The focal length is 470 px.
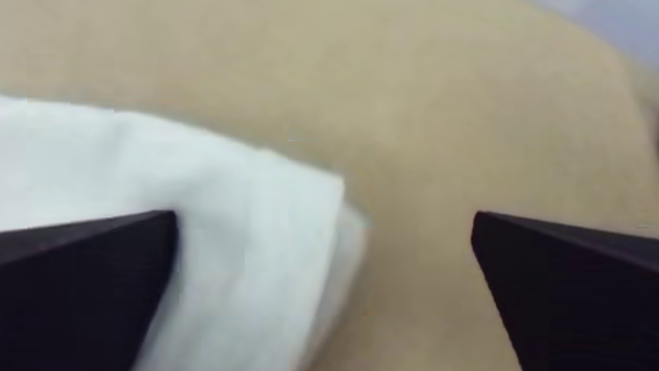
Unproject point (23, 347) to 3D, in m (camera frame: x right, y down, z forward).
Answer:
(-0.043, 0.025, 0.054)

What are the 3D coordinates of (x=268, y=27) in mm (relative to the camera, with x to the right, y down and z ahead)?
(-27, -70, 198)

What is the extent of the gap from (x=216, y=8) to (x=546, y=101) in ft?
0.612

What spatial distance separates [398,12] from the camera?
228 mm

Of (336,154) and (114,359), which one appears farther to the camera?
(336,154)

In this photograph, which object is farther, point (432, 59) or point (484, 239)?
point (432, 59)

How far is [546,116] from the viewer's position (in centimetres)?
24.1

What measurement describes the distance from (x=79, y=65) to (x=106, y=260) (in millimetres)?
120

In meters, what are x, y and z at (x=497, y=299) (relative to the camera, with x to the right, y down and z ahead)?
(0.036, 0.026, 0.096)

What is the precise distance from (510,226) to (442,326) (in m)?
0.103

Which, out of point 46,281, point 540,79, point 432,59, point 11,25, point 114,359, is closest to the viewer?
point 46,281

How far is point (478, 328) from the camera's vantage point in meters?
0.185

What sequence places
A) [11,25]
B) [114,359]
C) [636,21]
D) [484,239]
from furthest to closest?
1. [636,21]
2. [11,25]
3. [484,239]
4. [114,359]

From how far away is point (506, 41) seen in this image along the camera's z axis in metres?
0.250

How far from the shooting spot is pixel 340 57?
0.673 ft

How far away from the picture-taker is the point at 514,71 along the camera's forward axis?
243mm

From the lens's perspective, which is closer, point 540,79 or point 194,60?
point 194,60

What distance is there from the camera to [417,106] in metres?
0.211

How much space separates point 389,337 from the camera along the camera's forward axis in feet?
0.562

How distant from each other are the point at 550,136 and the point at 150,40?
0.208m

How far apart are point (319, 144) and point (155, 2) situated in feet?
0.314

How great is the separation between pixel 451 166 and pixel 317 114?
0.215 ft

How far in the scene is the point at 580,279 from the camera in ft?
0.221
